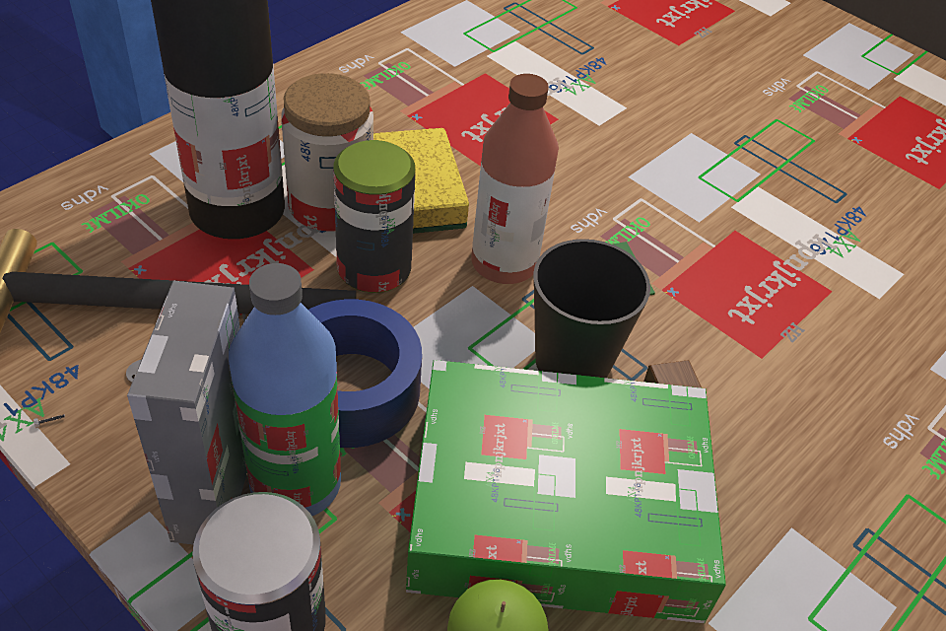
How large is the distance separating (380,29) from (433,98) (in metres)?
0.140

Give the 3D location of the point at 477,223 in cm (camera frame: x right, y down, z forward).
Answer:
(0.4, -8.0, 87.7)

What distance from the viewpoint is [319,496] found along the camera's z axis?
72.0cm

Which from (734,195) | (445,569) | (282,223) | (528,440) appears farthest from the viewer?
(734,195)

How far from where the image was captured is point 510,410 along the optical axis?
0.738 m

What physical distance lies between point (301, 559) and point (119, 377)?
0.295 m

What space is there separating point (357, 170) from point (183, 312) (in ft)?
0.748

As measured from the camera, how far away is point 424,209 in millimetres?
917

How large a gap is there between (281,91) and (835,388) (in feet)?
2.057

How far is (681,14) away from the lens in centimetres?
122.9

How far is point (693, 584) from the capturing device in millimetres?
660

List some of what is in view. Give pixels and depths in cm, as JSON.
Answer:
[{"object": "bottle", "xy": [514, 185], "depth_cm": 81.8}, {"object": "can", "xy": [373, 215], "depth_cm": 81.1}]

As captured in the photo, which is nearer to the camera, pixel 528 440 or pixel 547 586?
pixel 547 586

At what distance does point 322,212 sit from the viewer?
0.906 m

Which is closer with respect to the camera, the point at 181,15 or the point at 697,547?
the point at 697,547

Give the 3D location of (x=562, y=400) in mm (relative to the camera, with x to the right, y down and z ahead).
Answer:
(66, 63, 748)

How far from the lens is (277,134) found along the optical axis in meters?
0.878

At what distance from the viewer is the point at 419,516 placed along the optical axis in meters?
0.674
